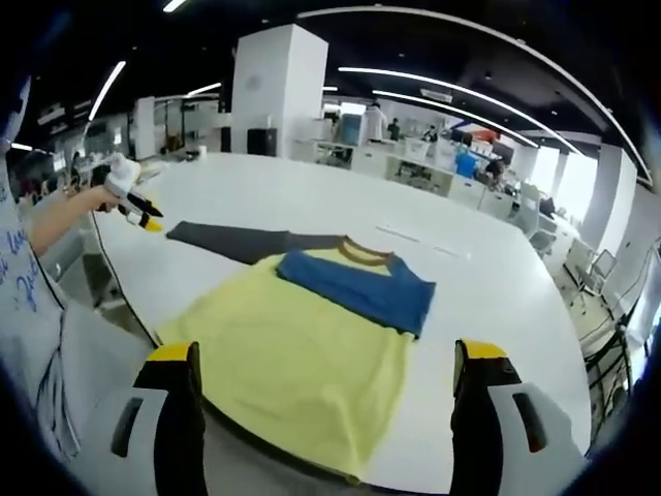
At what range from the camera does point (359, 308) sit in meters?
0.36

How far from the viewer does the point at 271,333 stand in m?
0.30

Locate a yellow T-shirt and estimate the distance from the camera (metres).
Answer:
(300, 362), 0.263 metres

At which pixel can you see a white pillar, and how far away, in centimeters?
(274,88), 229.3 centimeters

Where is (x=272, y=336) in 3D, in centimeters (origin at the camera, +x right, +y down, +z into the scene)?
(-8.0, 12.7, 29.3)

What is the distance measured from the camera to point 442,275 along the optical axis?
46.2 centimetres

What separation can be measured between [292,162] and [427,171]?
13.210ft

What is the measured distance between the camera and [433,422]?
7.54 inches

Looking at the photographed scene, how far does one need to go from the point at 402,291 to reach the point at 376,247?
0.16m

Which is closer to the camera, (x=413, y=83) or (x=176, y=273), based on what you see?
(x=176, y=273)

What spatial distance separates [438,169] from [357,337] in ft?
7.68

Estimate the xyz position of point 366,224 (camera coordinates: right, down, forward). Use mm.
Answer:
(115, -71, 632)

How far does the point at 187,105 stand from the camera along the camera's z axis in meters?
4.49

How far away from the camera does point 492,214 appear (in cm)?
192.1

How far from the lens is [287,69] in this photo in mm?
2099

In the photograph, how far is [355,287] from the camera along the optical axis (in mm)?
398

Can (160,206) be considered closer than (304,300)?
No

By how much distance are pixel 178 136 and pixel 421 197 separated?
6.87 m

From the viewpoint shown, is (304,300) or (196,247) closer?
(304,300)

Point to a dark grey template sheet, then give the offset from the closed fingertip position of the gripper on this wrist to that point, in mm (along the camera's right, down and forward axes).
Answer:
(232,242), offset (-233, -71, 355)
